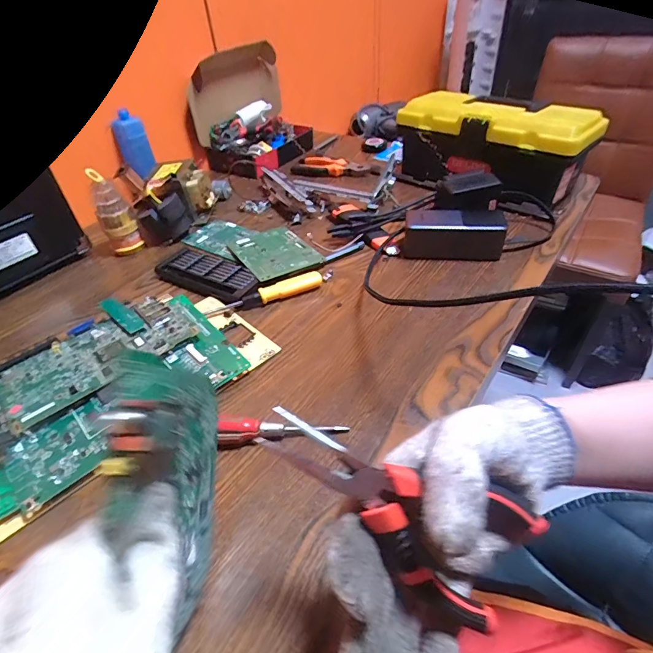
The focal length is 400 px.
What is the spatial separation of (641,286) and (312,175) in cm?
103.4

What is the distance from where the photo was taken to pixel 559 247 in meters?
0.553

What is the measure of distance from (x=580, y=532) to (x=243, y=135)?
0.831 m

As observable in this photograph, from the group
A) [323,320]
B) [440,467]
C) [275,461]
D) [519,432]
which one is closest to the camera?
[440,467]

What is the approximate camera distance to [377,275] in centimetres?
53.2

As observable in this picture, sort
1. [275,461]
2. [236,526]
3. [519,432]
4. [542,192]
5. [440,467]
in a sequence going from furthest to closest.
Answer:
[542,192], [275,461], [236,526], [519,432], [440,467]

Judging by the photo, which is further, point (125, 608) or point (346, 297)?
point (346, 297)

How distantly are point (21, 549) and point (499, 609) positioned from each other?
1.357 feet

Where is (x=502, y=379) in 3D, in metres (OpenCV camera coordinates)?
(0.526, 0.159, 1.208)

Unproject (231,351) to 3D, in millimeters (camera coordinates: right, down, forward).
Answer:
(-101, 26, 428)

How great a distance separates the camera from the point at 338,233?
1.919ft

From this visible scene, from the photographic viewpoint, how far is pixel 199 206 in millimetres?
655

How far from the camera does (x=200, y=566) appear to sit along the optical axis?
0.854 feet

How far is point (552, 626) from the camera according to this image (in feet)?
1.211

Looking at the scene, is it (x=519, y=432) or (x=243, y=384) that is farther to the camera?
(x=243, y=384)

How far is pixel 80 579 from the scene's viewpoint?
0.160 meters

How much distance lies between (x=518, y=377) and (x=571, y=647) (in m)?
0.954

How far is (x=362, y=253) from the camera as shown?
1.875ft

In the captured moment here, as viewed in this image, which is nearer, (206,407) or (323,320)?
(206,407)

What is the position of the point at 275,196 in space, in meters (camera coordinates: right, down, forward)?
(-0.084, -0.216, 0.669)

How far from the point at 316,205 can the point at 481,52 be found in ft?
2.743

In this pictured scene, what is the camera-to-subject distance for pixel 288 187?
0.678 metres

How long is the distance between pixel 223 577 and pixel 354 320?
28.3cm
